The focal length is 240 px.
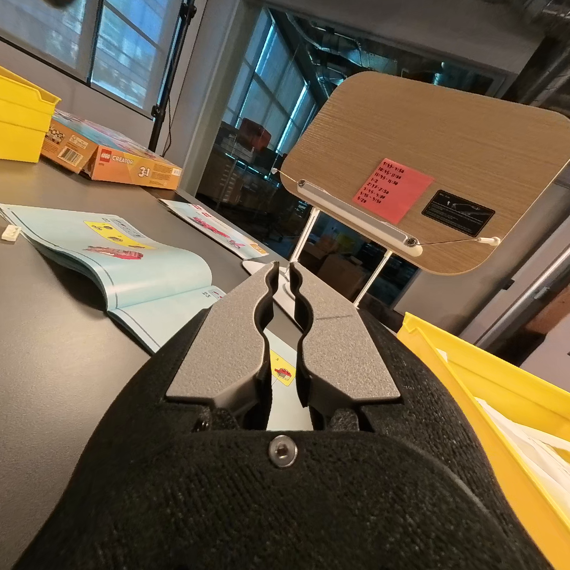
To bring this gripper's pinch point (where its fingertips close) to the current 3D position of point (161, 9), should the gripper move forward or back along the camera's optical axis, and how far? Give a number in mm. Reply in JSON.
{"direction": "forward", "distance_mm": 2378}

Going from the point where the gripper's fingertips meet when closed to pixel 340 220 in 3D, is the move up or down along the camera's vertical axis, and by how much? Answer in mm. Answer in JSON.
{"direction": "up", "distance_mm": 85}

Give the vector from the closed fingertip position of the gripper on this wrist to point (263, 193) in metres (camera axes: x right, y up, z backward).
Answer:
(-0.397, 1.648, -4.200)

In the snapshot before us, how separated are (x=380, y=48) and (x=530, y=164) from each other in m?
3.704

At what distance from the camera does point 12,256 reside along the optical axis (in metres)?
0.195

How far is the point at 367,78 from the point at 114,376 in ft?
1.735

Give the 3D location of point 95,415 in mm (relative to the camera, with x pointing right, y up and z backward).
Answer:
(-104, -71, -131)

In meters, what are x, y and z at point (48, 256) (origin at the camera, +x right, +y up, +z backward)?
(-0.210, 0.025, -0.212)

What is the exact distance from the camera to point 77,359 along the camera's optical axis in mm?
151

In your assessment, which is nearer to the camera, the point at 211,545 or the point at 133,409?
the point at 211,545

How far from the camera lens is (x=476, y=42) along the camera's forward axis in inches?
77.91

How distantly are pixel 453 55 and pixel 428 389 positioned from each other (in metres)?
3.151

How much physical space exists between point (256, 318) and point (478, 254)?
0.315 m

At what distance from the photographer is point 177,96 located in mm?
3029

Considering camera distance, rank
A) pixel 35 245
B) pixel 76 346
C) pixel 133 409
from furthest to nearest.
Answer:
pixel 35 245, pixel 76 346, pixel 133 409

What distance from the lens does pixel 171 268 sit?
255 millimetres

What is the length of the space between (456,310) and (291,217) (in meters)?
3.041

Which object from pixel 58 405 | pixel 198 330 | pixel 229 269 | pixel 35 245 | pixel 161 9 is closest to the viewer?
pixel 198 330

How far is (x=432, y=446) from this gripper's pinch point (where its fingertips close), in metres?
0.116

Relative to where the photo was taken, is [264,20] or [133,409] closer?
[133,409]

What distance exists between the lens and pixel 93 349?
162 millimetres

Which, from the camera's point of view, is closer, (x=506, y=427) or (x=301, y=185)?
(x=506, y=427)

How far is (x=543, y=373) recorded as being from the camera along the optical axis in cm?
232.4

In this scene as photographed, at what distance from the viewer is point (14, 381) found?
126 millimetres

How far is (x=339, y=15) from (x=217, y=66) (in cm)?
141.1

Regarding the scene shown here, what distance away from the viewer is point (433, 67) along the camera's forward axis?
276.1 centimetres

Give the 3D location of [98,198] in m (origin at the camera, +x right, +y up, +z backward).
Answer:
(-0.290, 0.135, -0.372)
